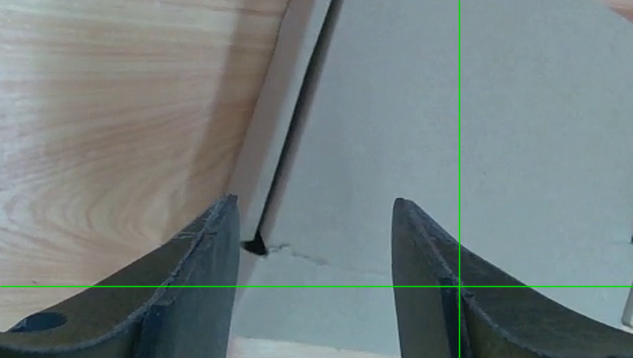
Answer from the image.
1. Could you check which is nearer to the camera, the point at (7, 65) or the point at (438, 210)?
The point at (7, 65)
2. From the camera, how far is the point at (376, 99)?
199mm
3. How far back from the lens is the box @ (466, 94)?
216mm
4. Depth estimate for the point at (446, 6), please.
205mm
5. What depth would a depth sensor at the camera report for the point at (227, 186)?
223mm
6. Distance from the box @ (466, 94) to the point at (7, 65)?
158mm
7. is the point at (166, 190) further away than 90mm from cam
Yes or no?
Yes
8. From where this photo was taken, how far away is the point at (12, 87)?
188mm
